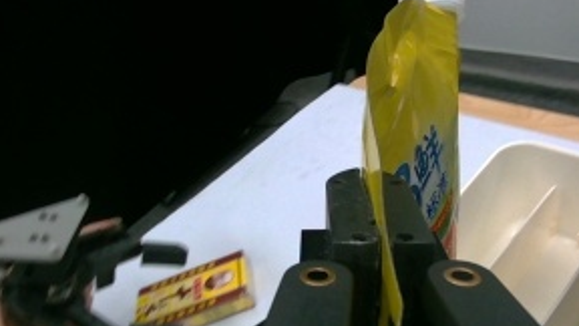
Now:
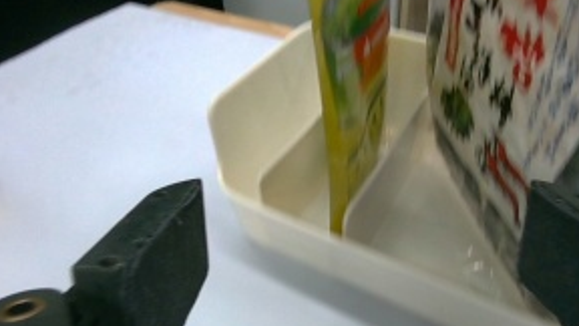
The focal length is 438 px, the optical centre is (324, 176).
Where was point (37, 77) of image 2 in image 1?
[277, 161]
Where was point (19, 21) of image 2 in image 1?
[240, 74]
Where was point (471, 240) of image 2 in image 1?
out of view
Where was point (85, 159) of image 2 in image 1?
hidden
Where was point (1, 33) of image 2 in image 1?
[228, 85]
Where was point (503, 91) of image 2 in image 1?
out of view
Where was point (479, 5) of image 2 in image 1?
out of view
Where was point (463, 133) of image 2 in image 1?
out of view
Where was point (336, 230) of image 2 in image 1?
out of view
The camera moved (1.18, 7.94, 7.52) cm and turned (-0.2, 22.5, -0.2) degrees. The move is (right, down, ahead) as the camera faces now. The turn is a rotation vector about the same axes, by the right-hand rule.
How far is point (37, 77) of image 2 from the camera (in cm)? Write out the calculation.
Same point in image 1: (277, 161)
Lens distortion: small
Without the rotation = (277, 161) rotated by (0.2, -22.5, 0.2) degrees = (85, 157)
Parallax in y = 157 − 77 = 80 px
Pixels from centre = 157 − 176 = -19 px
Depth = (focal length × move down − pixels from centre × move ahead) ÷ parallax = (438 × 7.94 − (-19) × 7.52) ÷ 80 = (3477.72 − (-142.88)) ÷ 80 = 3620.6 ÷ 80 = 45.3 cm
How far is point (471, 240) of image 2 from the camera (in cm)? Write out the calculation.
Same point in image 1: out of view, so can't triangulate
Depth by eye ≈ 27.5 cm
